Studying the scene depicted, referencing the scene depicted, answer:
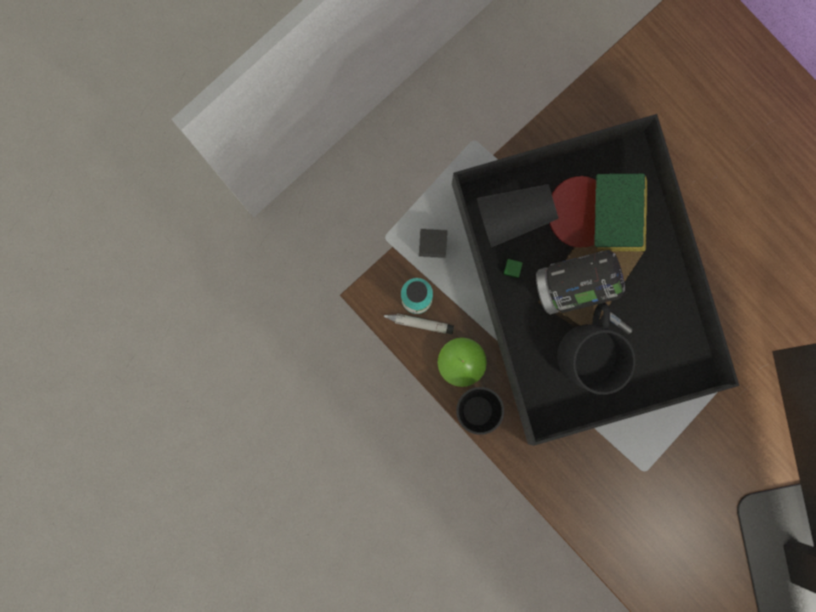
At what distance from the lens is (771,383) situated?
2.45m

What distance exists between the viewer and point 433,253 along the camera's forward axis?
241.4 centimetres

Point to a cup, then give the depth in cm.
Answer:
(516,212), 231.9 cm

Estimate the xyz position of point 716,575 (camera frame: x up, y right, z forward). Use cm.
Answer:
(-39.4, 45.1, 243.6)

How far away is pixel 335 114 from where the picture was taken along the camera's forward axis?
9.818 feet

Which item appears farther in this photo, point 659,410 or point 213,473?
point 213,473

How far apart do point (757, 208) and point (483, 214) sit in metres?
0.44

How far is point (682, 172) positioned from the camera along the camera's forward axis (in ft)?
8.12

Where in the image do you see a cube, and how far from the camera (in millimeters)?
(512, 269), 2440 millimeters

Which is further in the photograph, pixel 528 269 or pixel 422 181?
pixel 422 181

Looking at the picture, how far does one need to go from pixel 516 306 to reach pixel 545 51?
944mm

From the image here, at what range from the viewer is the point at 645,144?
2473mm

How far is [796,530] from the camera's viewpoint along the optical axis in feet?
7.97

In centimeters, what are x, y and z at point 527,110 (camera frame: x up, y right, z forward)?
(38.1, 23.2, 324.7)

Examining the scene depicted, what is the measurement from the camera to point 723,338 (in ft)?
7.67

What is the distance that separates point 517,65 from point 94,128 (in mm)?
831

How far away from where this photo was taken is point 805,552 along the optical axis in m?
2.29

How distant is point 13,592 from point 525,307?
1303 millimetres
